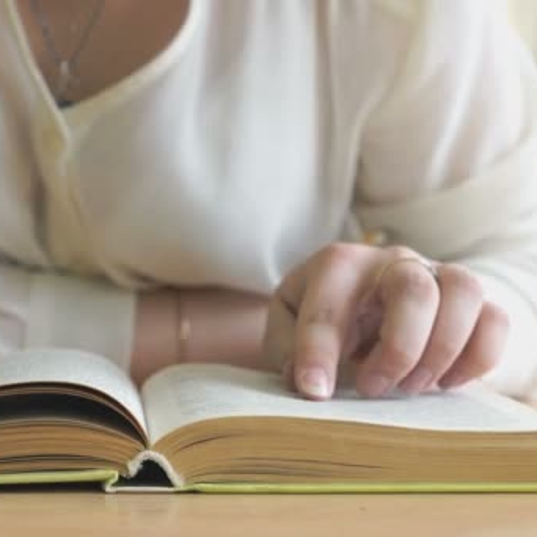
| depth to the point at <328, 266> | 62.2 centimeters. |
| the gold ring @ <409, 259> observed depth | 61.6 centimeters. |
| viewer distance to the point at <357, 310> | 62.3 centimeters. |
